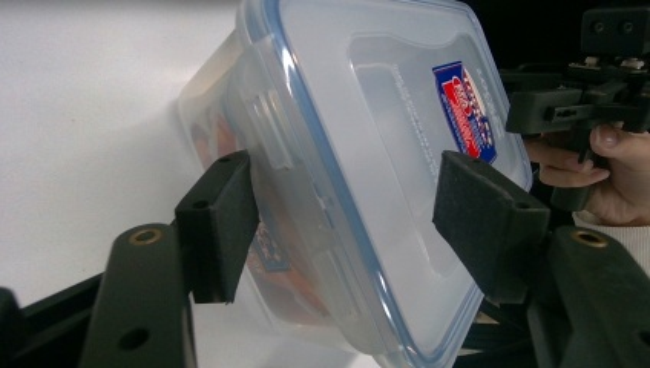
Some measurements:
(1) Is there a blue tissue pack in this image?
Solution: No
